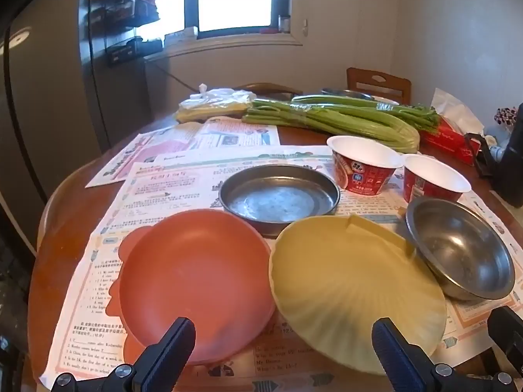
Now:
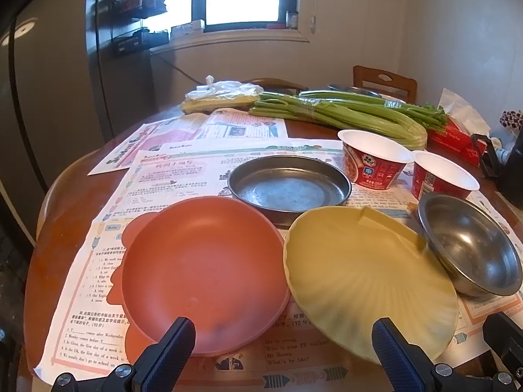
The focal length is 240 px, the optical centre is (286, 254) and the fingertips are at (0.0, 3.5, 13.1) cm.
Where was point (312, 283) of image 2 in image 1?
[298, 292]
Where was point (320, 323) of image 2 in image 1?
[304, 333]
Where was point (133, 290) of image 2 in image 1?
[130, 301]
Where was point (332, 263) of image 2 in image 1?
[319, 272]
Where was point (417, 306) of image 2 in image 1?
[405, 311]
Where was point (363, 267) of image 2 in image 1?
[350, 275]
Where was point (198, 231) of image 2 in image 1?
[191, 244]
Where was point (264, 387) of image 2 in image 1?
out of view
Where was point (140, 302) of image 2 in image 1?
[137, 313]
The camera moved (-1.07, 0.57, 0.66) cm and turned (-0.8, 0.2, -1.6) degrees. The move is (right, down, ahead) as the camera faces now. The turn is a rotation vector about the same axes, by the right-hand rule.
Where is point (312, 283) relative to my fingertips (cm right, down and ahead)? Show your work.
Match in image 1: (298, 292)
Lens distortion: small
With the camera's turn undone = (298, 292) rotated by (0.8, -0.2, 1.6) degrees = (296, 289)
Parallax in x = 296 − 312 = -16 px
Pixels from centre = 296 − 286 = 10 px
Depth = (focal length × move right − pixels from centre × move ahead) ÷ parallax = (240 × (-1.07) − 10 × 0.66) ÷ (-16) = (-256.8 − 6.6) ÷ (-16) = -263.4 ÷ (-16) = 16.5 cm
Right of the camera = (x − centre x) × depth ÷ focal length = (312 − 286) × 16.5 ÷ 240 = 1.8 cm
Down from the camera = (y − centre y) × depth ÷ focal length = (283 − 254) × 16.5 ÷ 240 = 2.0 cm
Offset = (right, down, depth) − fingertips = (1.8, 2.0, 16.5) − (0.0, 3.5, 13.1) = (1.8, -1.5, 3.4) cm
Between the fingers? no
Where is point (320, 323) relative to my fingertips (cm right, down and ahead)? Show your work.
Match in image 1: (304, 333)
Lens distortion: small
With the camera's turn undone = (304, 333) rotated by (0.8, -0.2, 1.6) degrees = (301, 330)
Parallax in x = 301 − 320 = -19 px
Pixels from centre = 301 − 286 = 15 px
Depth = (focal length × move right − pixels from centre × move ahead) ÷ parallax = (240 × (-1.07) − 15 × 0.66) ÷ (-19) = (-256.8 − 9.9) ÷ (-19) = -266.7 ÷ (-19) = 14.0 cm
Right of the camera ≈ 2.1 cm
Down from the camera ≈ 4.2 cm
Offset = (right, down, depth) − fingertips = (2.1, 4.2, 14.0) − (0.0, 3.5, 13.1) = (2.1, 0.7, 0.9) cm
Between the fingers? maybe
